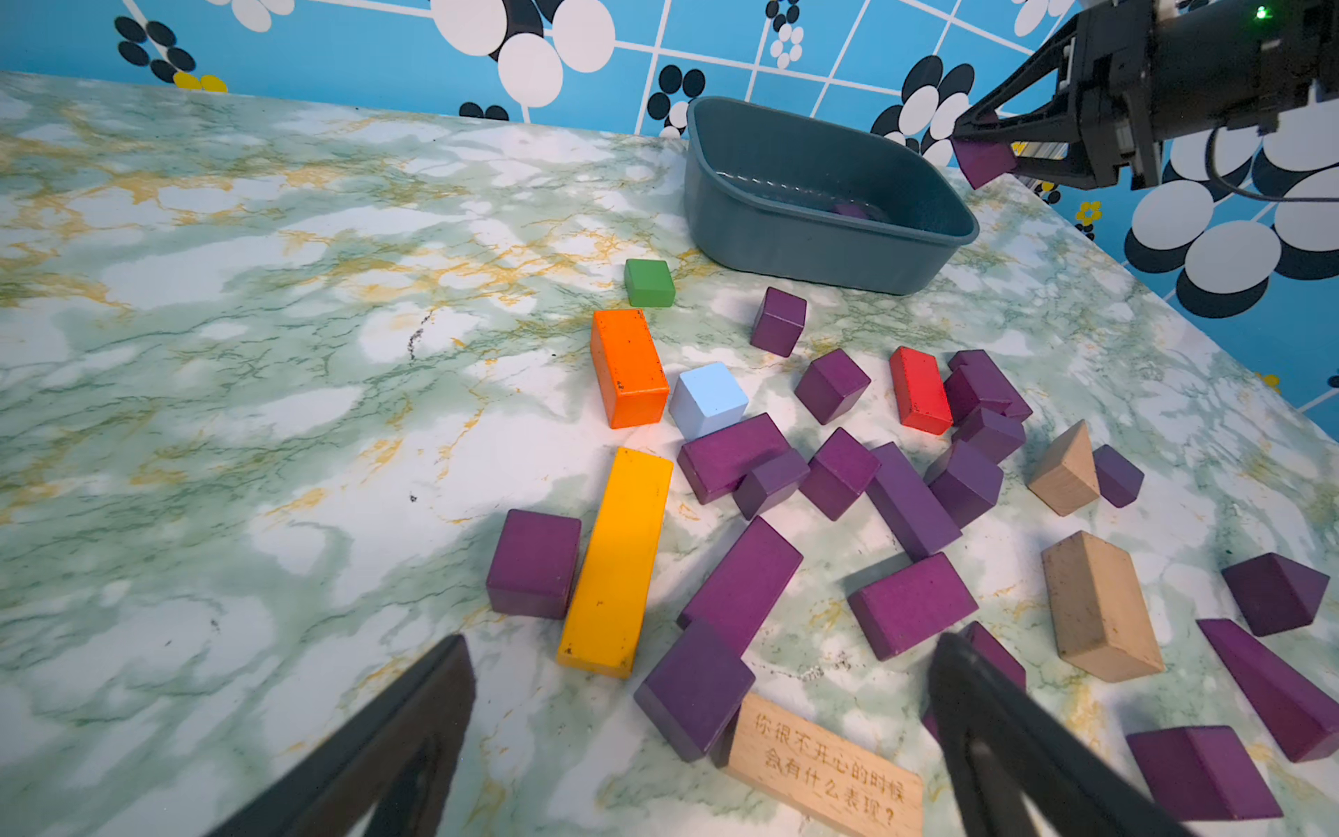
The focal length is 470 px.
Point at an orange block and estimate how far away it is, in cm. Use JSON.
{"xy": [634, 388], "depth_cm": 24.3}
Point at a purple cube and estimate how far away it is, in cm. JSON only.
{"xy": [532, 573], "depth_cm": 17.6}
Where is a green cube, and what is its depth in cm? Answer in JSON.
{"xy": [648, 280], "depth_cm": 32.2}
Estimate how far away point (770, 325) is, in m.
0.32
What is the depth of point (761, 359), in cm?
32.6
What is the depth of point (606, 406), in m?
0.26
